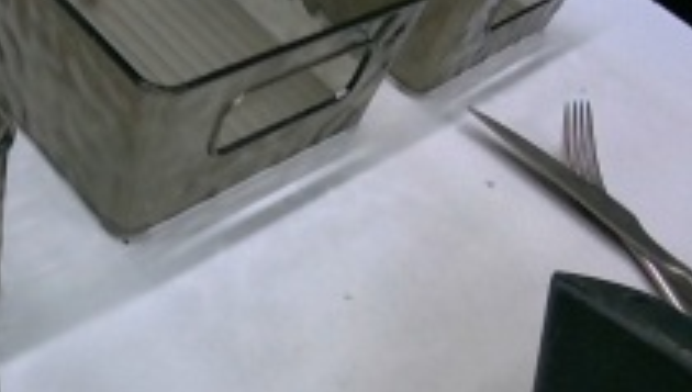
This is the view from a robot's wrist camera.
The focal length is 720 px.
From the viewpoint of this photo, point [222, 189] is 294mm away.
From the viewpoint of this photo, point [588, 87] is 463mm away.
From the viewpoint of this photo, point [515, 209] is 365mm away.
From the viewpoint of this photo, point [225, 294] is 267mm away.
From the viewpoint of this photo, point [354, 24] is 274mm away.
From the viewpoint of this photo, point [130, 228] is 259mm away.
